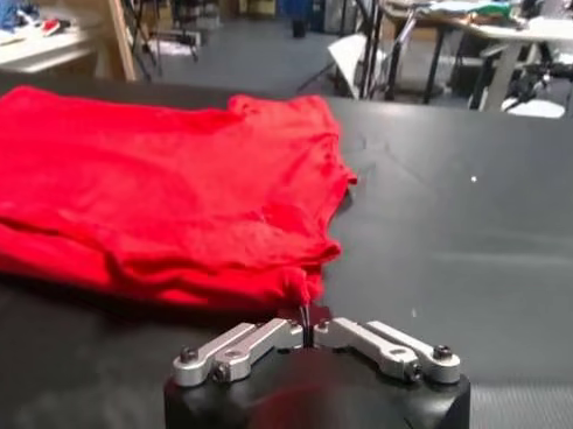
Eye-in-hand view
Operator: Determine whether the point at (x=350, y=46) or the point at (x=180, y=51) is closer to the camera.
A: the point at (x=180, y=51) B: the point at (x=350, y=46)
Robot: B
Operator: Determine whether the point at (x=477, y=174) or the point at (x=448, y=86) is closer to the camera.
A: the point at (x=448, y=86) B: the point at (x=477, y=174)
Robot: B
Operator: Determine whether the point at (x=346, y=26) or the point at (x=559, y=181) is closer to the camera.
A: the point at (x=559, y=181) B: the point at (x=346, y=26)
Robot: A
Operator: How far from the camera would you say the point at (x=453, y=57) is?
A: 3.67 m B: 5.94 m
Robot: A
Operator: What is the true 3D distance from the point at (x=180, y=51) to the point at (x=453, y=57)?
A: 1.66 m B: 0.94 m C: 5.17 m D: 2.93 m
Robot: D
